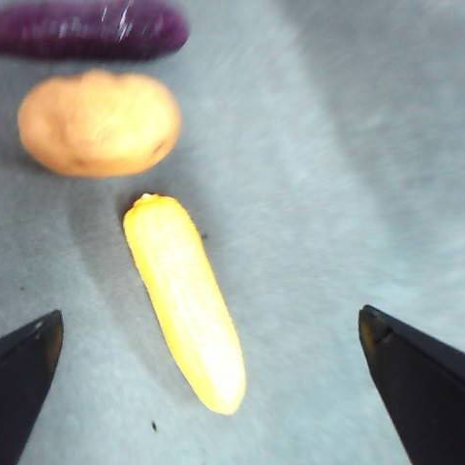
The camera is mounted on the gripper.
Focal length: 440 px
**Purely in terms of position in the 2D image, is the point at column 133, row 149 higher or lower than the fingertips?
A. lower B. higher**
B

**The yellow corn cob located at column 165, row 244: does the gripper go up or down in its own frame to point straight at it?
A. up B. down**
B

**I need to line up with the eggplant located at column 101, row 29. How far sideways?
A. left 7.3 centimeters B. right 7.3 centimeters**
A

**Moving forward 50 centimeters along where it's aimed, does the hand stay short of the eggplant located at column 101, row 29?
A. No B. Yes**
A

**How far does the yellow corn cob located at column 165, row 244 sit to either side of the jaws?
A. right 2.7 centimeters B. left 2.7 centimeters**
B

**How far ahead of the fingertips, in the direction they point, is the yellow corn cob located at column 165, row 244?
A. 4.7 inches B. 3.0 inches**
A

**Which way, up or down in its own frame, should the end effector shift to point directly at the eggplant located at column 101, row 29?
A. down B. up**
B

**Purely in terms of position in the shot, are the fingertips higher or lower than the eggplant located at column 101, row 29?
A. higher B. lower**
B

